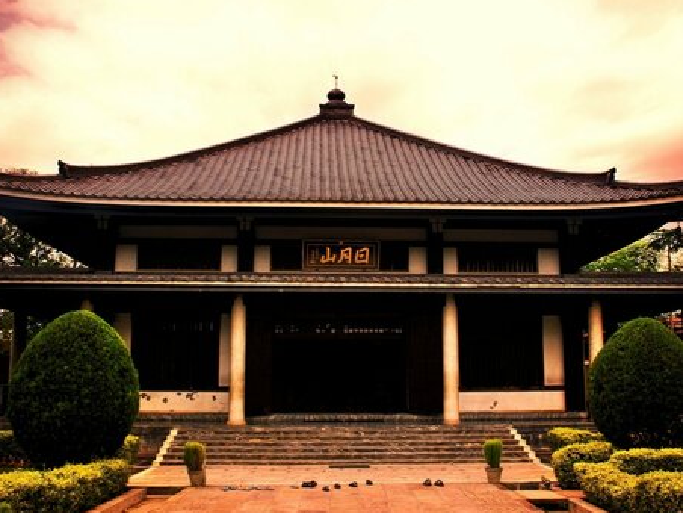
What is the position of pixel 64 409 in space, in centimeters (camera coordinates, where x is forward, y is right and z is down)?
(1031, -412, 227)

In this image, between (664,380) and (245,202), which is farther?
(245,202)

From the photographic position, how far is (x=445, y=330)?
18.2 metres

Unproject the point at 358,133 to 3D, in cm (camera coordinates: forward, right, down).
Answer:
(2564, 66, -461)

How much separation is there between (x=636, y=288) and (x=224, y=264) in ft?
37.6

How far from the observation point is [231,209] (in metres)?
19.0

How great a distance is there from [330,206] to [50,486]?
37.2ft

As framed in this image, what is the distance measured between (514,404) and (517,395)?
0.90 ft

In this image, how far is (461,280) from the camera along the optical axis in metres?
18.0

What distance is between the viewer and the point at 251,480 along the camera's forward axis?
13161 mm

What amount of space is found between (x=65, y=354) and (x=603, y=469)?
8.33m

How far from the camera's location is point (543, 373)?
19760 mm

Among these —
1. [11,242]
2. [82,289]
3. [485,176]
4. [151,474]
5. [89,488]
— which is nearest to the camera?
[89,488]

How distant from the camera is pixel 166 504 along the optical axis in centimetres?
1072

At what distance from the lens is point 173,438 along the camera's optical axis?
16817 mm

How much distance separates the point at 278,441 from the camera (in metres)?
16.5

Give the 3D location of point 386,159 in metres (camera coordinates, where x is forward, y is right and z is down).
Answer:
(23.52, 1.55, -3.35)

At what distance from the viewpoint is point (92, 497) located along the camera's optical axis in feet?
32.4

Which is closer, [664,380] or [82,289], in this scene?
[664,380]

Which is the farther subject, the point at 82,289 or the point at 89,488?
the point at 82,289

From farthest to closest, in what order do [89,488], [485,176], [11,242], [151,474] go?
[11,242] > [485,176] > [151,474] > [89,488]

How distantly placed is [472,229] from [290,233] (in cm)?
540

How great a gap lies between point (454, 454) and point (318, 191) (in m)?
8.58
